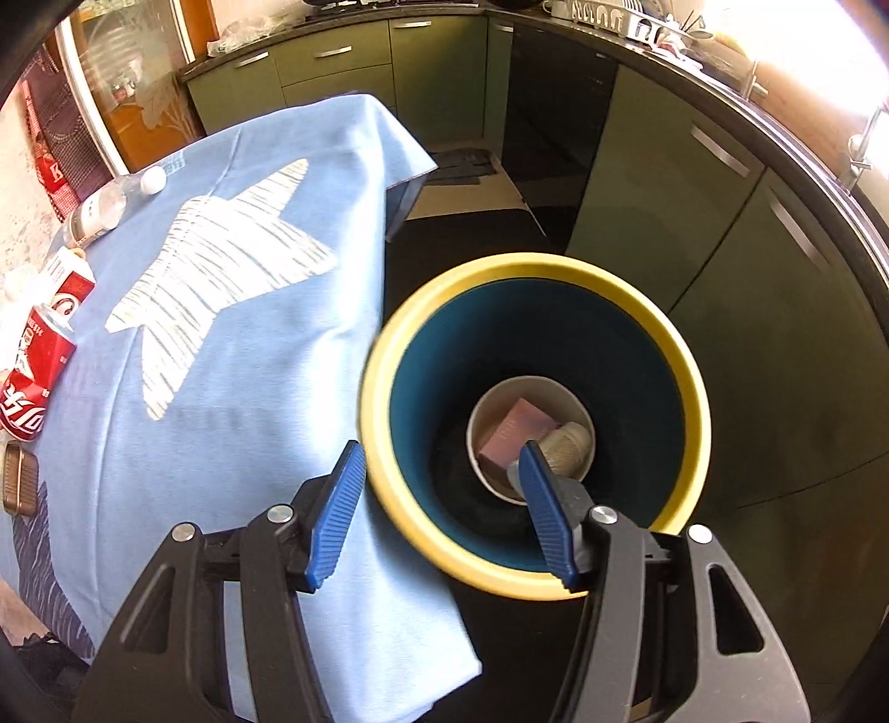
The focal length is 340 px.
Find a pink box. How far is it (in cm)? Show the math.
Position in the image: (526, 422)
Endpoints: (497, 466), (540, 410)
Apparent span = √((540 − 497)² + (466 − 410)²) = 71 px
Actual span ≈ 7.3 cm
Distance = focal length × actual span ÷ apparent span = 340 × 7.3 ÷ 71 = 35.0 cm
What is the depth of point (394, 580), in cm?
15.4
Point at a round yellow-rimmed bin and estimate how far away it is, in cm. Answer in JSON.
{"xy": [492, 320], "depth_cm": 27.3}
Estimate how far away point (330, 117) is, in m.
0.257
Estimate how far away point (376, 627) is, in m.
0.125
